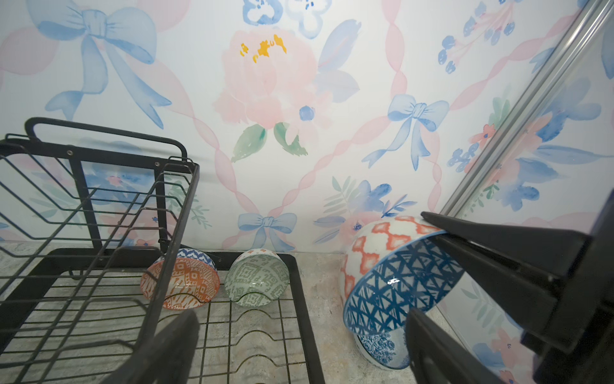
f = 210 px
Question: Relative to the green bowl at column 257, row 282, is the gripper on the left side? Answer in JSON.
Answer: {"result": false}

Question: From the camera's viewpoint, is the gripper to the left of the orange bowl at column 181, row 282? Answer in JSON.
Answer: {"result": false}

